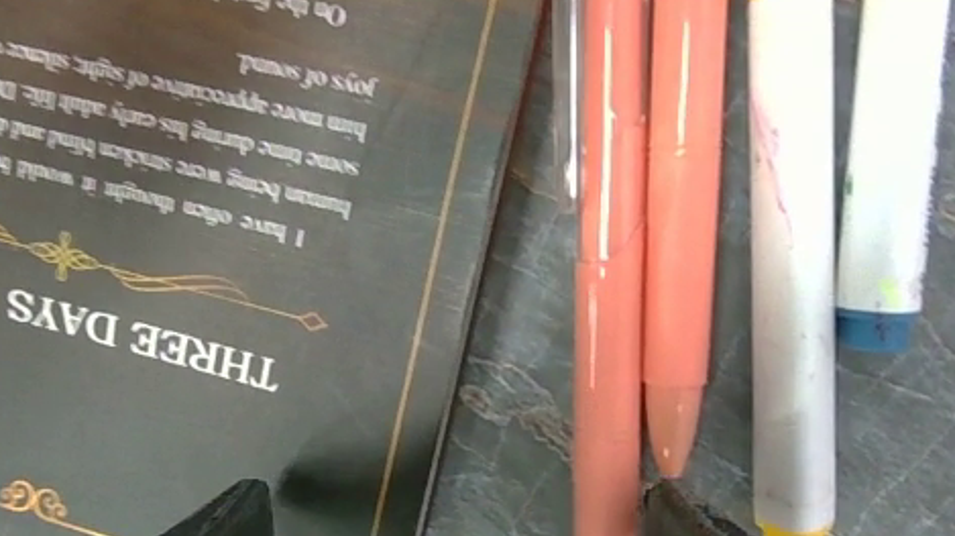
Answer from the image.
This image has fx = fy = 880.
[request] Distance from the jaw tips to the pen at (791, 11) along the approach axis?
1) 50 millimeters
2) 88 millimeters
3) 16 millimeters
4) 28 millimeters
[reply] 1
[request] Operator question: is the pen at (791, 11) to the gripper's left in this view?
1) No
2) Yes
[reply] 1
